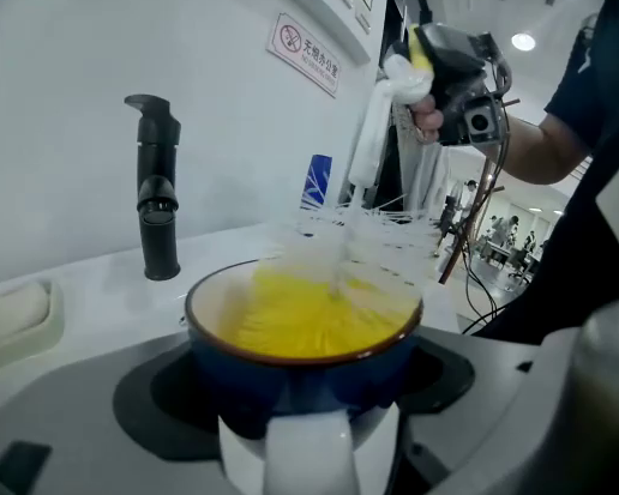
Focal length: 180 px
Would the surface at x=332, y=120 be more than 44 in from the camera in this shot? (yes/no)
No
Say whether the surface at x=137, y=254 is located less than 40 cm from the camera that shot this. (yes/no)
Yes
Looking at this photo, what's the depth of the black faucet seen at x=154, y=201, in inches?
It's roughly 3 in from the lens.
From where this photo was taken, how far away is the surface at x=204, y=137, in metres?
Close to 0.23 m.
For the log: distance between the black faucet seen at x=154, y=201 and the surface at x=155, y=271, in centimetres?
Just about 13 cm.
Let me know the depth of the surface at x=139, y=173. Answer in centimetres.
The surface at x=139, y=173 sits about 13 cm away.
